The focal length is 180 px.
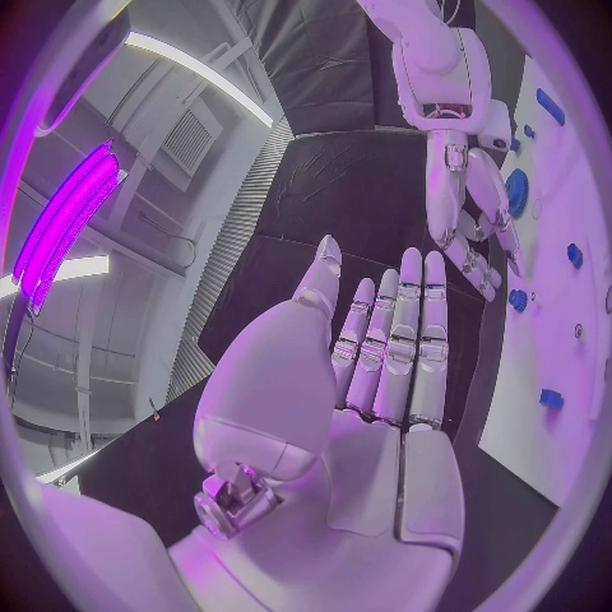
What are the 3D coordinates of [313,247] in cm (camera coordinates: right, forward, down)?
(2.3, 87.1, -25.5)

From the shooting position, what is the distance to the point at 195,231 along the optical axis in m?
1.450

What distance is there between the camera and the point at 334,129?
1.001 metres

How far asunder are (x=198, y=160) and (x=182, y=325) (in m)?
1.447

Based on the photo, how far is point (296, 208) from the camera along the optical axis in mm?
978

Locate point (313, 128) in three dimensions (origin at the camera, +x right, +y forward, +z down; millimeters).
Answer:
(34, 1054, -1114)

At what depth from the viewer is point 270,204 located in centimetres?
107.8

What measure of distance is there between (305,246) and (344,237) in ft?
0.696

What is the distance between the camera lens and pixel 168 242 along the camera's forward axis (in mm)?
1583

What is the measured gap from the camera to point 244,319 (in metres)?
0.940

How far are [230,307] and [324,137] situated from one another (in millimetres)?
1167

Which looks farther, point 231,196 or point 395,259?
point 231,196

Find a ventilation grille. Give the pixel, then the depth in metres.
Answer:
(185, 142), 1.211 metres

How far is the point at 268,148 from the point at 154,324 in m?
1.888

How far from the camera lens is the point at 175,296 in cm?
141.8

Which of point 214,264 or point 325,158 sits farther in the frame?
point 214,264

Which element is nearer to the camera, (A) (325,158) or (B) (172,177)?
(A) (325,158)

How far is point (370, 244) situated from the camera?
759 mm
